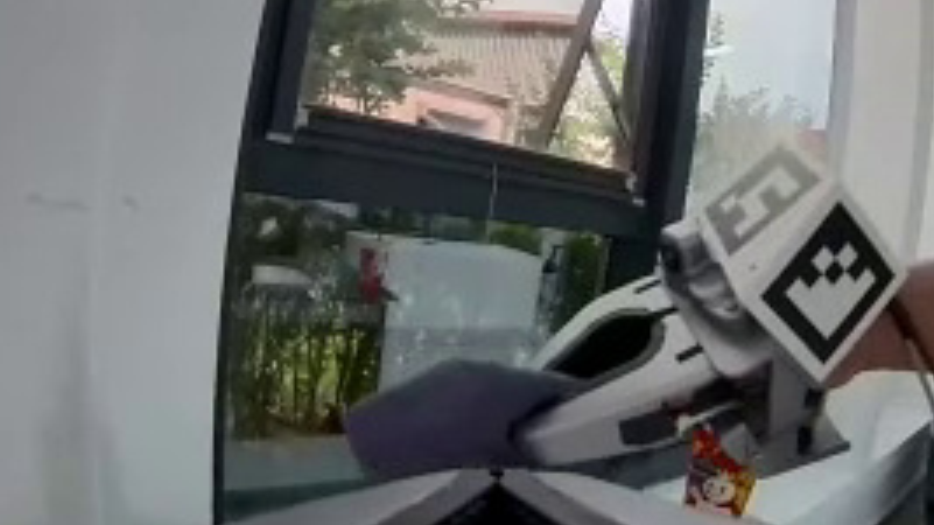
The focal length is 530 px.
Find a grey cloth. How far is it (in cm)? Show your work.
Location: (456, 418)
Edge pixels: (347, 427), (552, 405)
Size in the image = sqrt((552 - 347)^2 + (427 - 405)^2) = 206 px
Physical size: about 10.0 cm
Depth = focal length * physical size / size in the image = 530 * 10.0 / 206 = 25.7 cm
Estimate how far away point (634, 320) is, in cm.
27.4
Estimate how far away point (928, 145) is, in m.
1.326
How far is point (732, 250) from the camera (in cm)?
21.7
